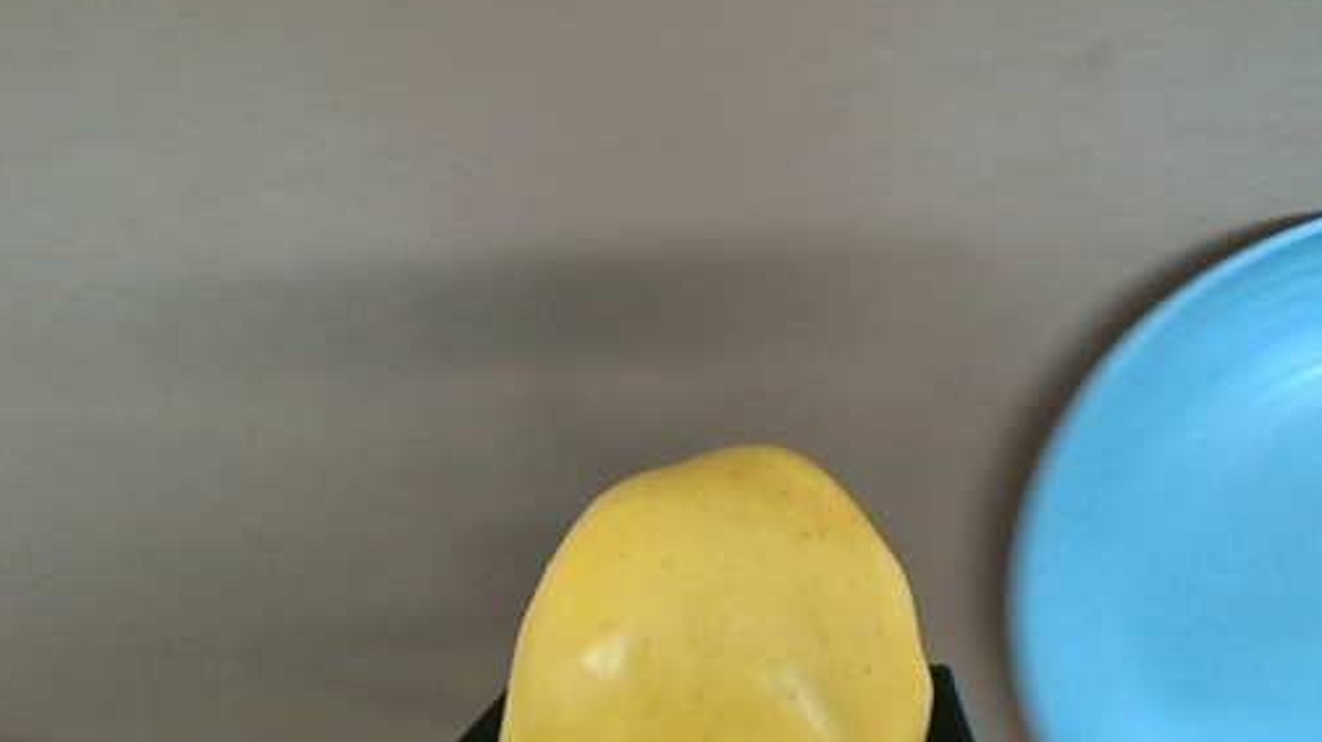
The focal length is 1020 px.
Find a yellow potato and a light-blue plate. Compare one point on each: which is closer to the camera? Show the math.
Yellow potato: at (714, 730), depth ≈ 12.7 cm
Light-blue plate: at (1320, 572), depth ≈ 25.7 cm
Comparison: 12.7 < 25.7
Closer to the camera: yellow potato
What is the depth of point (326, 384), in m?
0.287
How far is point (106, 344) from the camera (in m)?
0.293
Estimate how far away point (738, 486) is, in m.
0.146
